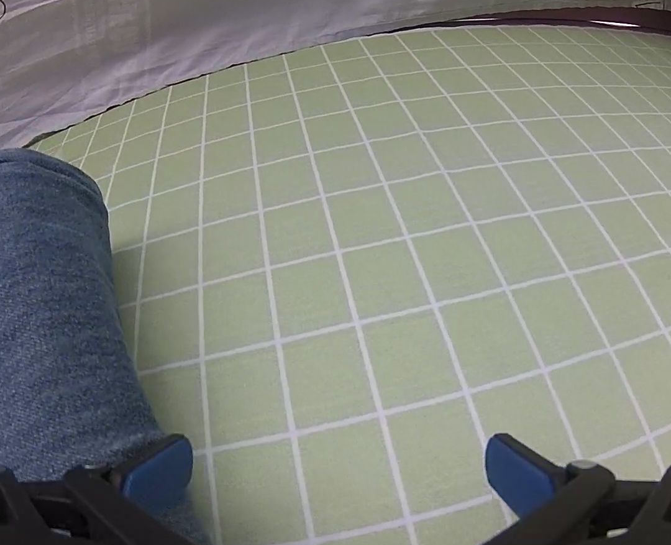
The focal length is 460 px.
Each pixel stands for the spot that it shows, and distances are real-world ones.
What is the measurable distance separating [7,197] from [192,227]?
4.55 inches

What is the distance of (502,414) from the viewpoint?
0.17m

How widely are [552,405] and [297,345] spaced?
0.380 feet

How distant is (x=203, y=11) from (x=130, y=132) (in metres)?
0.14

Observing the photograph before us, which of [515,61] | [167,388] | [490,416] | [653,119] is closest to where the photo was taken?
[490,416]

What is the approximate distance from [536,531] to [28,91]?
547 mm

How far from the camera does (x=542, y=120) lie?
30.2 cm

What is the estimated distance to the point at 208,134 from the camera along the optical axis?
0.34 metres

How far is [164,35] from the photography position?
39.6cm

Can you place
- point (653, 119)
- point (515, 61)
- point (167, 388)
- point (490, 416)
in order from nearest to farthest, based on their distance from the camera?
point (490, 416) → point (167, 388) → point (653, 119) → point (515, 61)

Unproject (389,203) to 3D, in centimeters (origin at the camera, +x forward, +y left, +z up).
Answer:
(25.9, -3.1, 3.9)

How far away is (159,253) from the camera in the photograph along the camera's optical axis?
26.0 centimetres

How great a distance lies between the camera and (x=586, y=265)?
21.6cm

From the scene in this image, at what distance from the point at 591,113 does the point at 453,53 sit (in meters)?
0.14

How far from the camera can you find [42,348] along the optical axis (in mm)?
149

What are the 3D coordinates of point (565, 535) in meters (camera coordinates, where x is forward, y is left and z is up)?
(0.058, -0.037, -0.041)

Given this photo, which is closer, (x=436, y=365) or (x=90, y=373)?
(x=90, y=373)

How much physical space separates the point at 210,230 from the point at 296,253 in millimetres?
59

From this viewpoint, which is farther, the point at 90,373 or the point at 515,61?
the point at 515,61

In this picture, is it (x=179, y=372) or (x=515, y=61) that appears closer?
(x=179, y=372)

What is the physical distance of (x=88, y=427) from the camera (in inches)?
5.49

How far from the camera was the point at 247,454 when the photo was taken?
0.583 ft

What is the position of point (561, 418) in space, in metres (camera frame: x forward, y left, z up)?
(0.169, -0.094, -0.059)
